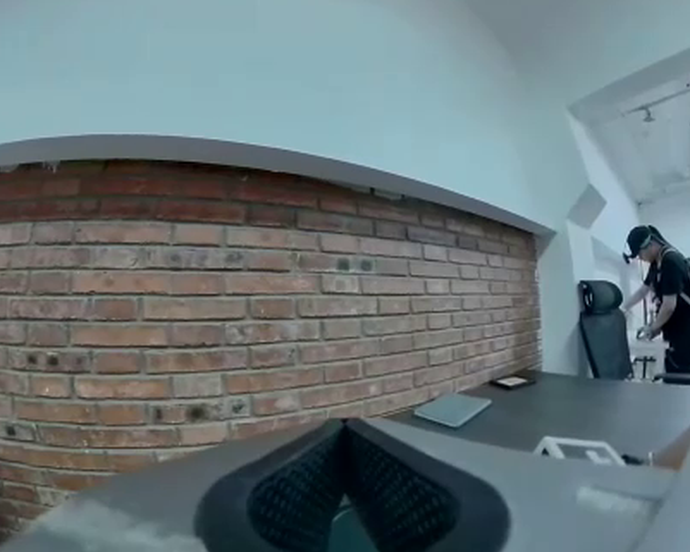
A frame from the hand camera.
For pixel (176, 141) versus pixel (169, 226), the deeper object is pixel (169, 226).
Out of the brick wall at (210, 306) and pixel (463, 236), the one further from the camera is pixel (463, 236).
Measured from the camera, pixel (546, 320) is 43.3 inches away.
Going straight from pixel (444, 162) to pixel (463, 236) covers 12.2 inches.
